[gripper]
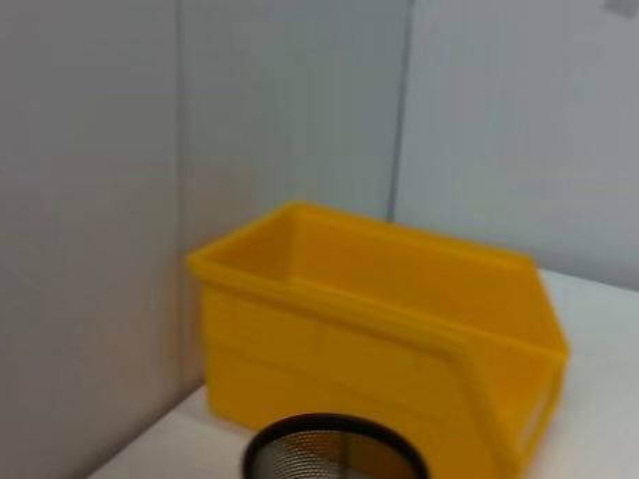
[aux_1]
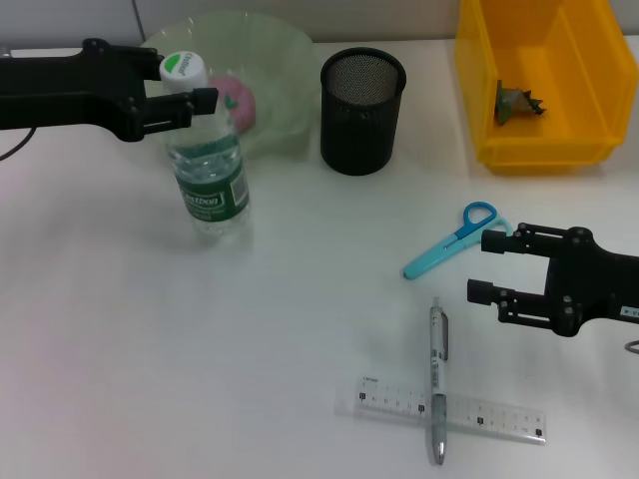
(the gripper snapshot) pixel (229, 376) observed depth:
56.0 centimeters
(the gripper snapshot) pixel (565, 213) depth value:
87.1 centimeters
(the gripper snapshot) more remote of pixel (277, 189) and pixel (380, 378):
pixel (277, 189)
